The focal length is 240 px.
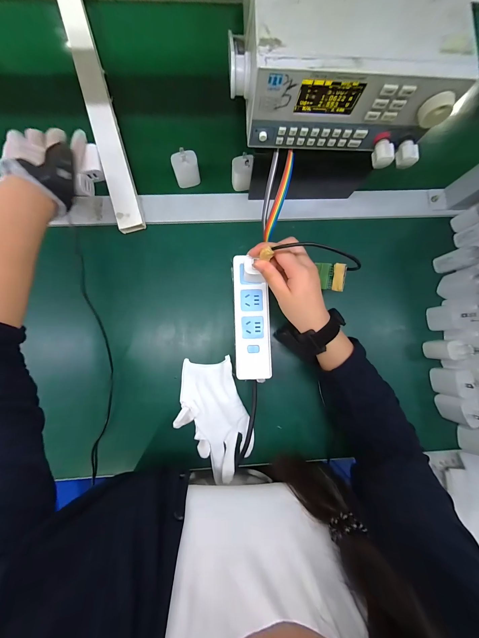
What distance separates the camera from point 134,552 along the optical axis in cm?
17.8

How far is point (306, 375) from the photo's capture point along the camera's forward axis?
38.9 cm

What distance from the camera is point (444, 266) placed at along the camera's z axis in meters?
0.395

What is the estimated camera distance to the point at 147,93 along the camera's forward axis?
0.461m

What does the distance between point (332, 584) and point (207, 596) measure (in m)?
0.100

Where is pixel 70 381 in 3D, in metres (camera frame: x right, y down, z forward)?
(-0.270, 0.099, 0.380)

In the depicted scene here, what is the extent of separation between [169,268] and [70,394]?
0.836 feet

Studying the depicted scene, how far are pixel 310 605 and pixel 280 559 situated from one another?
3.7 cm

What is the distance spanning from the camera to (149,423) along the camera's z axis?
1.219 ft

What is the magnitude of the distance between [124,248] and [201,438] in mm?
333

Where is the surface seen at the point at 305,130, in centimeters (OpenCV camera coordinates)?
(7.7, -21.9, 27.6)

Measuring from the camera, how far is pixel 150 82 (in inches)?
17.87

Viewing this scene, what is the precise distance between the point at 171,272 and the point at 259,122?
0.239m

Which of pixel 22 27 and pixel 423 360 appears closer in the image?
pixel 423 360

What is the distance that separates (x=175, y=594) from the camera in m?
0.176

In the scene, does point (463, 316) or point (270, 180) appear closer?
point (270, 180)

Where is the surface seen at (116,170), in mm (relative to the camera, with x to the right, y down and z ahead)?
(-200, -241, 386)

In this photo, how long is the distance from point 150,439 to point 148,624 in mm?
232

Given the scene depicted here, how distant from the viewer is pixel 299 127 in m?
0.274

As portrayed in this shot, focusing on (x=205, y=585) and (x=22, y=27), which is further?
(x=22, y=27)

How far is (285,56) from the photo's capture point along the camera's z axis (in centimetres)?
21.5

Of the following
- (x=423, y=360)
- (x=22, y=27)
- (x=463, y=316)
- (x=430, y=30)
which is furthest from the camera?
(x=22, y=27)

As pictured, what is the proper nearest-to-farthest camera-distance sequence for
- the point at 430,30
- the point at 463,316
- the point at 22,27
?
1. the point at 430,30
2. the point at 463,316
3. the point at 22,27
